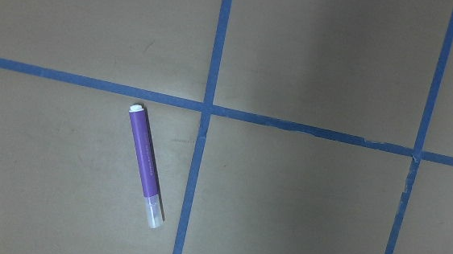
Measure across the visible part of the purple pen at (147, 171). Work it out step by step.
True size ~ 13.6 cm
Endpoints: (136, 104), (157, 227)
Apparent size = sqrt((157 - 136)**2 + (227 - 104)**2) = 125 px
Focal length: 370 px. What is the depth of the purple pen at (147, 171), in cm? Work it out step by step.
Depth = focal length * true size / apparent size = 370 * 13.6 / 125 = 40.3 cm
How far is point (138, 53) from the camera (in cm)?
38.7
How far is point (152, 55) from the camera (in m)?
0.388
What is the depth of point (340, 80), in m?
0.404
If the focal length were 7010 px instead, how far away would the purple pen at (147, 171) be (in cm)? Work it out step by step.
Depth = focal length * true size / apparent size = 7010 * 13.6 / 125 = 762.7 cm
